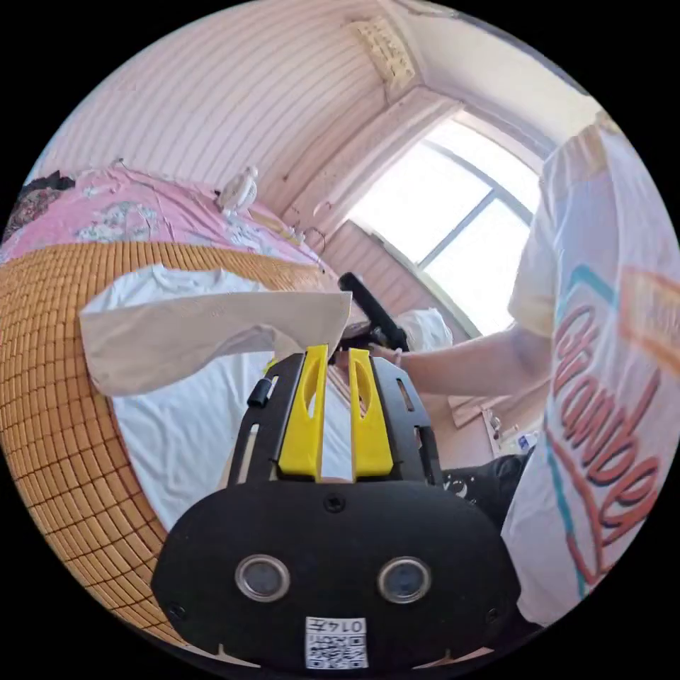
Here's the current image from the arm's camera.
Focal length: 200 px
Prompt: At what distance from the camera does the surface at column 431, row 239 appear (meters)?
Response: 1.565

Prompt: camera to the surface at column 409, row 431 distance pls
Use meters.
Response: 0.071

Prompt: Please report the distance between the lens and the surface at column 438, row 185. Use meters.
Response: 1.395

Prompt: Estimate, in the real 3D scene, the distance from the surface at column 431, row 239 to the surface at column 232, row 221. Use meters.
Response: 1.604

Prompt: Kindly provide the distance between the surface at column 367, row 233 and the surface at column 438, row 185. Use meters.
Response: 0.879

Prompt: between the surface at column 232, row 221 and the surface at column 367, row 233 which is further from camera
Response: surface at column 367, row 233

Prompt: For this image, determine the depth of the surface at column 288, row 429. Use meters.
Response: 0.072

